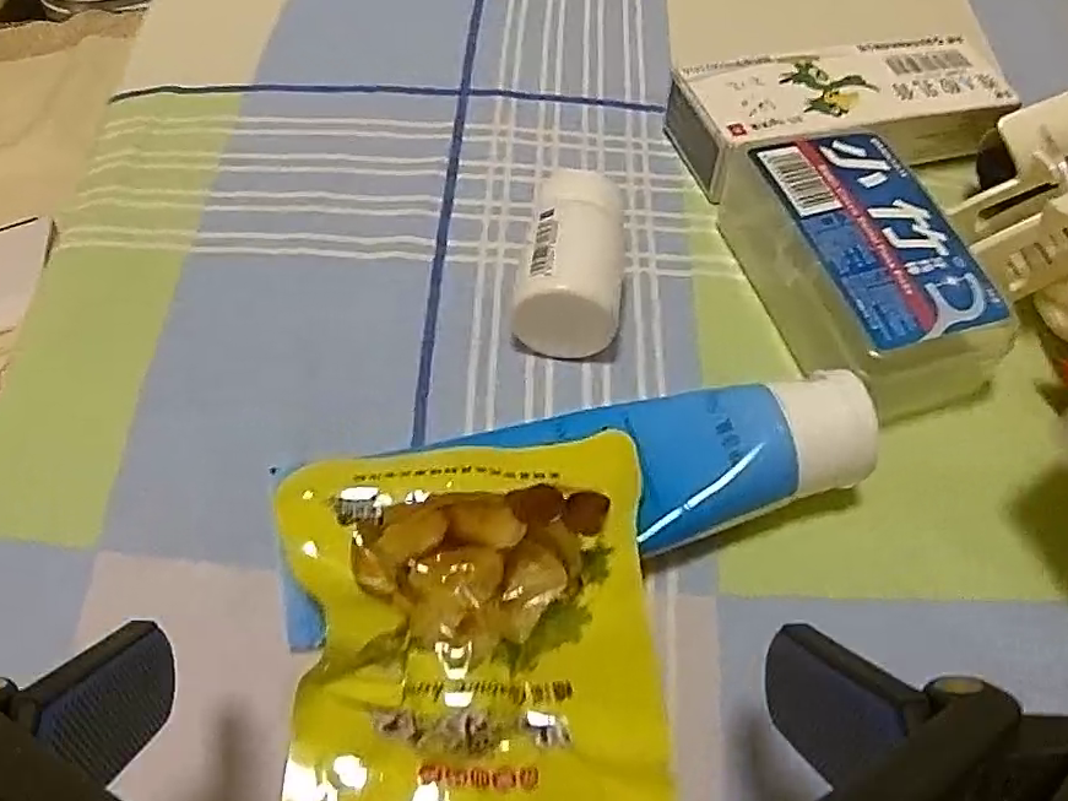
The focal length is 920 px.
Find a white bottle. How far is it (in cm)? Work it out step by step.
Location: (567, 264)
Edges: (523, 258), (625, 272)
Size in the image = √((625 − 523)² + (272 − 258)²) = 103 px
Actual size ≈ 2.6 cm
Depth = focal length × actual size / size in the image = 920 × 2.6 / 103 = 23.2 cm
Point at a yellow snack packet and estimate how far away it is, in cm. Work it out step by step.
Location: (481, 736)
Edges: (306, 669), (657, 664)
Size in the image = √((657 − 306)² + (669 − 664)²) = 351 px
Actual size ≈ 7.1 cm
Depth = focal length × actual size / size in the image = 920 × 7.1 / 351 = 18.6 cm
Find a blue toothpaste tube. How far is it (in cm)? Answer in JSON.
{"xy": [739, 440], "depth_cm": 19.9}
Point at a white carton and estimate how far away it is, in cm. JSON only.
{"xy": [839, 104], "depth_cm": 26.2}
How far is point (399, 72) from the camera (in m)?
0.303
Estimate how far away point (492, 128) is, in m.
0.289
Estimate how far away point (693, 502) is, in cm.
19.6
